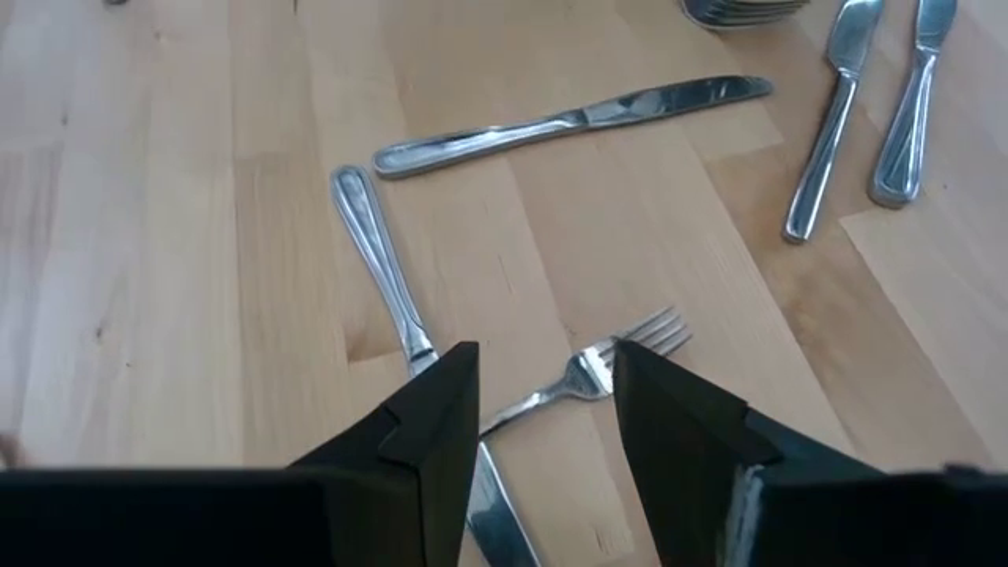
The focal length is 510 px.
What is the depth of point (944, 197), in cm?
24.1
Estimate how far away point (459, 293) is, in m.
0.232
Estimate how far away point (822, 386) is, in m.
0.206
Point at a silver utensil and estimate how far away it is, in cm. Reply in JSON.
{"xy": [501, 537], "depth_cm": 18.7}
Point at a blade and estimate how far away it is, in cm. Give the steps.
Position in the image: (667, 101)
Opposite edges: (586, 117), (767, 81)
Span in pixels = sqrt((767 - 586)^2 + (117 - 81)^2) = 185 px
Physical span ≈ 10.3 cm
Depth = focal length * physical span / span in pixels = 510 * 10.3 / 185 = 28.4 cm
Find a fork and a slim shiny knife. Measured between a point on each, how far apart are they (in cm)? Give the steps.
Fork: pixel (659, 331), depth ≈ 21.9 cm
Slim shiny knife: pixel (415, 156), depth ≈ 26.3 cm
Gap in the image plane ≈ 14.2 cm
Depth gap = 26.3 - 21.9 = 4.4 cm
Straight-line distance = sqrt(gap in the image plane^2 + depth gap^2) = sqrt(14.2^2 + 4.4^2) = 14.9 cm
